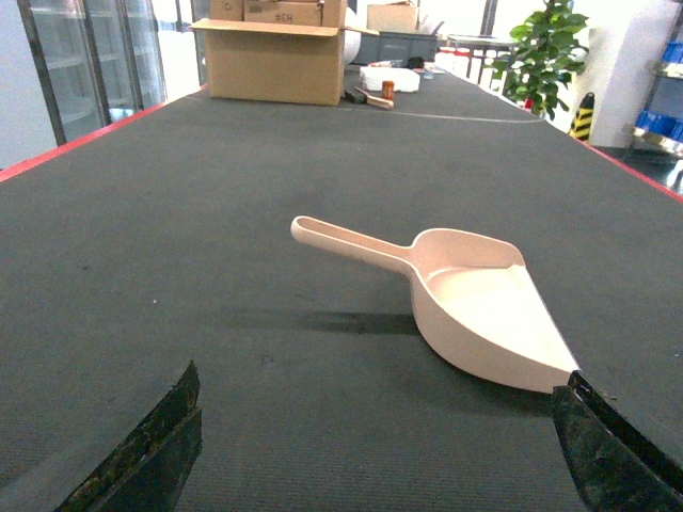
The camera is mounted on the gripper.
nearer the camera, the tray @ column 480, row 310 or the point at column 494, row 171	tray @ column 480, row 310
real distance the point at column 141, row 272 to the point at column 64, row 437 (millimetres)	234
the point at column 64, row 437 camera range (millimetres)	306
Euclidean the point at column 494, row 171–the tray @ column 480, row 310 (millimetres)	572
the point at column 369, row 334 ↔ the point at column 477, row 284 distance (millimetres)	159
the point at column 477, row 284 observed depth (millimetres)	504
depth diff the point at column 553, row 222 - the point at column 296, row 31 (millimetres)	-644
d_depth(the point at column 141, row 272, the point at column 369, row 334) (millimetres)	80
